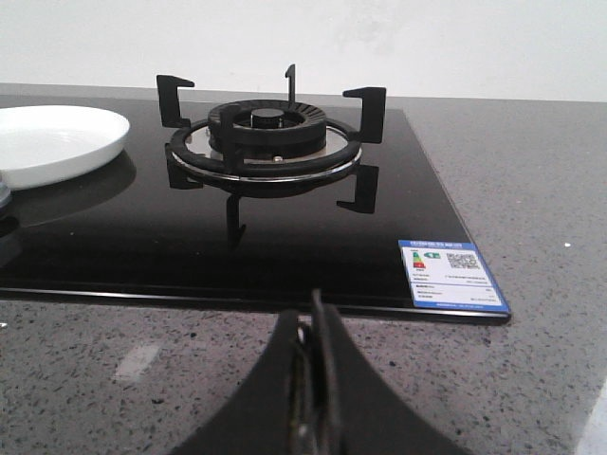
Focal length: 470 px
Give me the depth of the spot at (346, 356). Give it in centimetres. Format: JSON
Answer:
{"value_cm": 8.7}
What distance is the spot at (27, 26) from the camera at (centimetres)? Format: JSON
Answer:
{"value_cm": 67.4}
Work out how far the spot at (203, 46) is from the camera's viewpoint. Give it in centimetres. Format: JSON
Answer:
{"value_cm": 67.7}
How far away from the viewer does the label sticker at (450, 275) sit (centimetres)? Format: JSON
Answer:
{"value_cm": 25.8}
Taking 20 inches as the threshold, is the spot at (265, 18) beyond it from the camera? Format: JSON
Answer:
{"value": true}
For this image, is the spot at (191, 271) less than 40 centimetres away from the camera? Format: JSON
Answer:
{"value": true}
